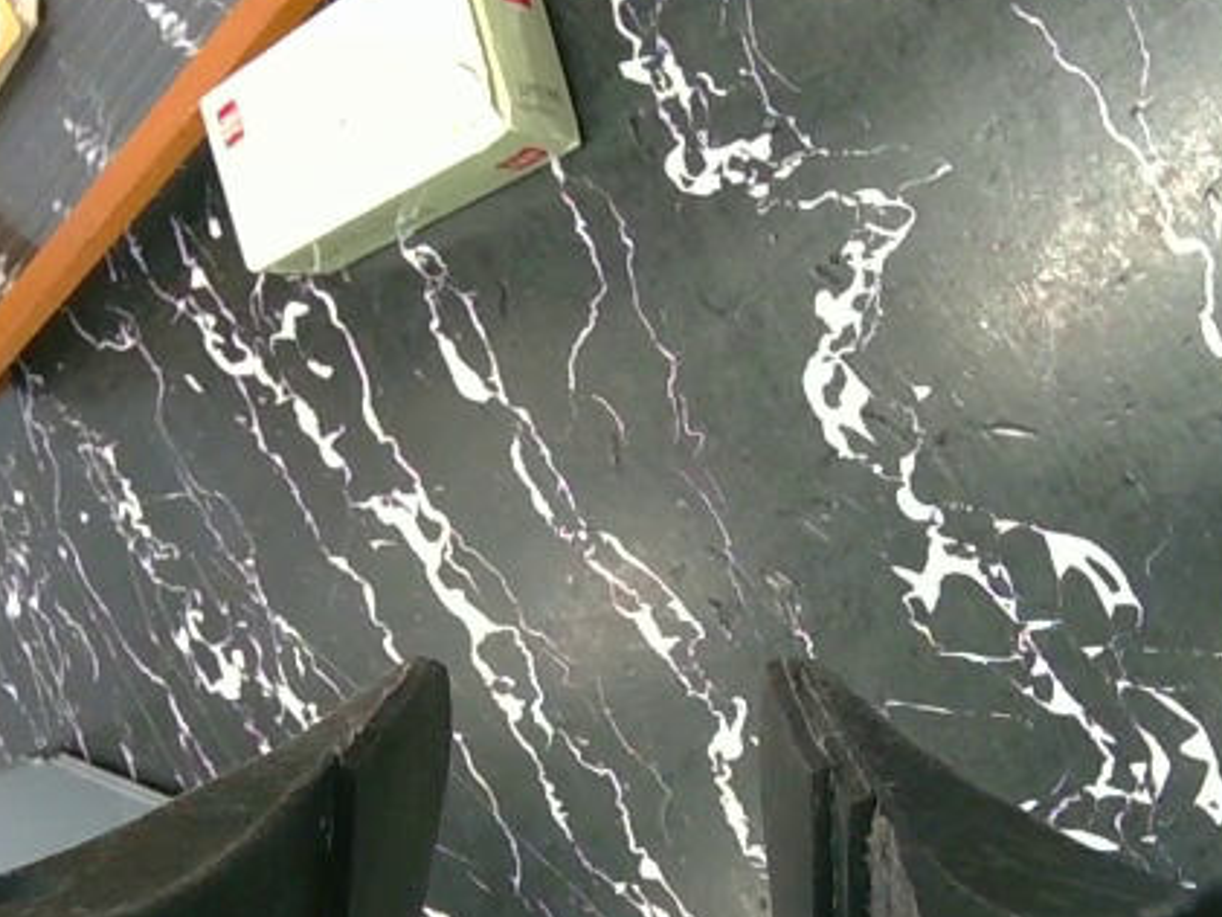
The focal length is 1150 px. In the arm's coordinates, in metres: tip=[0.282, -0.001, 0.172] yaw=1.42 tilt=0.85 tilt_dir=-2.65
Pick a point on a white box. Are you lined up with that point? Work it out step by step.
White box: at (413, 100)
Spot straight below the gripper: (980, 494)
Error right in the picture ≈ -0.146 m
Error up in the picture ≈ 0.095 m
Picture right, in the arm's axes = (cos(yaw), sin(yaw)) = (cos(1.42), sin(1.42)) = (0.150, 0.989)
Picture up, in the arm's axes = (-sin(yaw), cos(yaw)) = (-0.989, 0.150)
Move = error right × picture right + error up × picture up = -0.146 × (0.150, 0.989) + 0.095 × (-0.989, 0.150) = (-0.116, -0.130) m
Target = tip + move = (0.282, -0.001) + (-0.116, -0.130) = (0.166, -0.131) m
Length of the move = √((-0.116)² + (-0.130)²) = 0.174 m
Lined up (within 0.02 m)? 0.174 ≥ 0.02, so no
